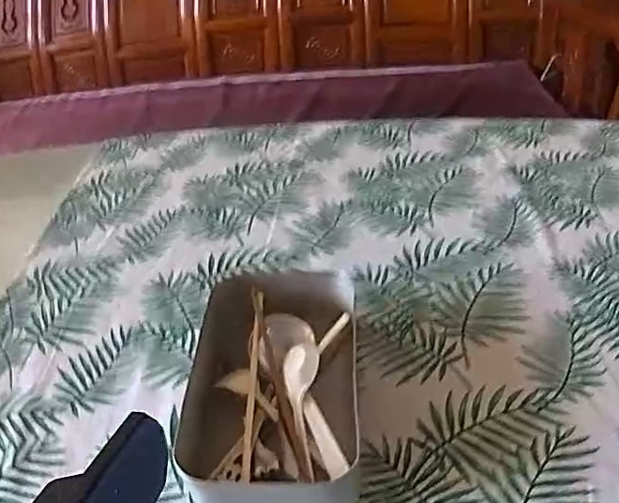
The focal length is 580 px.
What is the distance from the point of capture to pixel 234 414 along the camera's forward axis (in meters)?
0.440

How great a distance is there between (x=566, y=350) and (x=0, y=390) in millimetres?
514

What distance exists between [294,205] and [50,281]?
30.1 cm

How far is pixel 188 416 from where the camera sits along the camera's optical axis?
389mm

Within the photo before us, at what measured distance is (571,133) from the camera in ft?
2.639

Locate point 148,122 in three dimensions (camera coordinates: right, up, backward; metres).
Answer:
(-0.366, 0.285, -1.238)

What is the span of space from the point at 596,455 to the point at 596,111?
863 millimetres

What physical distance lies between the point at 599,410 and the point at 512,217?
0.933ft

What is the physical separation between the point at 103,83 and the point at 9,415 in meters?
1.252

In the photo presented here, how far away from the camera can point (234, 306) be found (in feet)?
1.636

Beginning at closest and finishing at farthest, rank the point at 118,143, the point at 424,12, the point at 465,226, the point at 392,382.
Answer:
the point at 392,382 < the point at 465,226 < the point at 118,143 < the point at 424,12

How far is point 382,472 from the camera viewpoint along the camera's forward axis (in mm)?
386

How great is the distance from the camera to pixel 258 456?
0.396 meters

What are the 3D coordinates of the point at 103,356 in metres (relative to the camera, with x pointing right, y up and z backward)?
(-0.192, -0.095, -0.504)

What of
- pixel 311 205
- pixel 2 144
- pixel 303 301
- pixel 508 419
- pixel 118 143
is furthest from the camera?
pixel 2 144

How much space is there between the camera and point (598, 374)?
0.432 m

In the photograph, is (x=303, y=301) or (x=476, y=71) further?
(x=476, y=71)

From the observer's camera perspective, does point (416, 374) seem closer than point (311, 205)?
Yes

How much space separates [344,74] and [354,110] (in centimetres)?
21.2

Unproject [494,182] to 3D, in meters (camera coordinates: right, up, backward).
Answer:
(0.231, 0.087, -0.695)

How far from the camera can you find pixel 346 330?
1.614ft

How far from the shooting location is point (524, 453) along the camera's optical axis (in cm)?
38.1

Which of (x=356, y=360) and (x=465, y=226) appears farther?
(x=465, y=226)
